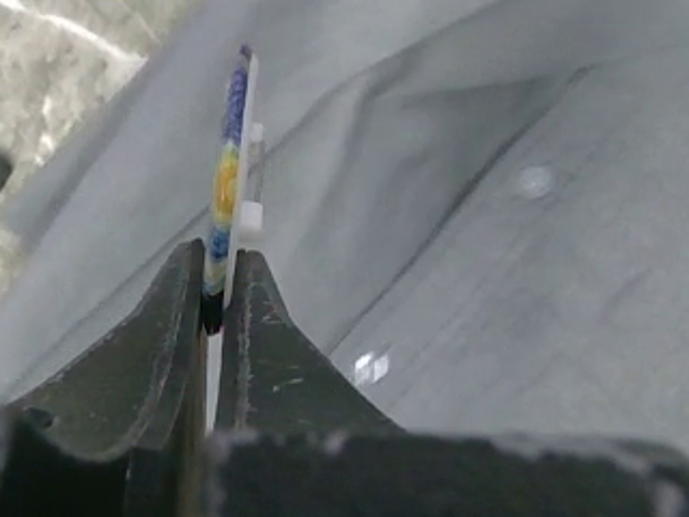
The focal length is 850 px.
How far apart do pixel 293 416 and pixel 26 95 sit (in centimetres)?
28.7

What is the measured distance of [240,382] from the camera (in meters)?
0.09

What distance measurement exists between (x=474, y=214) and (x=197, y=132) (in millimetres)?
106

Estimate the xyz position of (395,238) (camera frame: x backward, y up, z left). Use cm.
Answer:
(-31.6, 0.8, -1.8)

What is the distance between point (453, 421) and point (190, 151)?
137 mm

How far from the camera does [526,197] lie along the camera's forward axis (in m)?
0.32

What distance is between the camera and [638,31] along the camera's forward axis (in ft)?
1.02

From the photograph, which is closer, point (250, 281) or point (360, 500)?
point (360, 500)

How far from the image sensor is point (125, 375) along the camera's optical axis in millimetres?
88

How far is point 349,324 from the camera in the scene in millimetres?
320

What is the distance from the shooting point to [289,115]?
0.956 feet

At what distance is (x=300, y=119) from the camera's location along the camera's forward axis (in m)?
0.29

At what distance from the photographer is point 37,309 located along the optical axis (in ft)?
0.95

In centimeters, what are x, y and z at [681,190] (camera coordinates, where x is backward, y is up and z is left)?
(-32.1, 2.6, -12.3)

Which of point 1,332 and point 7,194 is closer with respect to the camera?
point 1,332

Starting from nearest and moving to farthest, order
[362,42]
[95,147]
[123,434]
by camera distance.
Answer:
[123,434] → [362,42] → [95,147]

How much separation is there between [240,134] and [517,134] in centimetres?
22.3

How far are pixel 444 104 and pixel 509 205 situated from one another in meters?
0.04

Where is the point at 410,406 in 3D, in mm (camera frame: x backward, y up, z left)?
(-322, -53, -23)

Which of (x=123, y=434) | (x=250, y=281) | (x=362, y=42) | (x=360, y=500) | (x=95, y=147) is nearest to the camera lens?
(x=360, y=500)

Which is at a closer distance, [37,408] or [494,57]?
[37,408]

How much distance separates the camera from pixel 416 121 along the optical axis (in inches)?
12.02

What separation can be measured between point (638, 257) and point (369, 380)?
0.11 m
